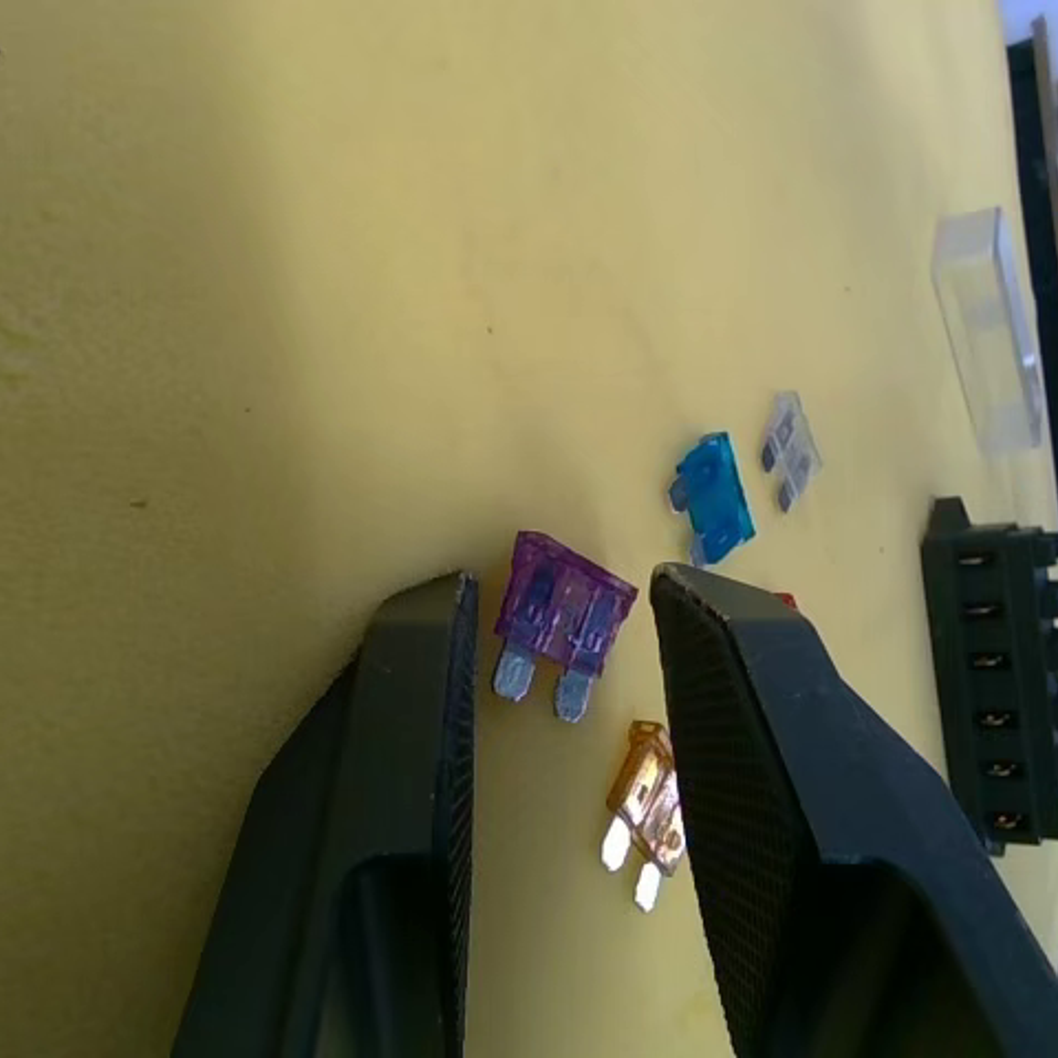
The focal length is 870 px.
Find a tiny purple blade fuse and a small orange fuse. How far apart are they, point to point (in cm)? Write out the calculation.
Tiny purple blade fuse: at (563, 616), depth ≈ 10.1 cm
Small orange fuse: at (642, 799), depth ≈ 11.6 cm
Difference across the image ≈ 2.9 cm
Depth difference = 11.6 − 10.1 = 1.5 cm
Straight-line distance = √(difference across the image² + depth difference²) = √(2.9² + 1.5²) = 3.3 cm
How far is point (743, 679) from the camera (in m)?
0.070
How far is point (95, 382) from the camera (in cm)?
7.0
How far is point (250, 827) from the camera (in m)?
0.067
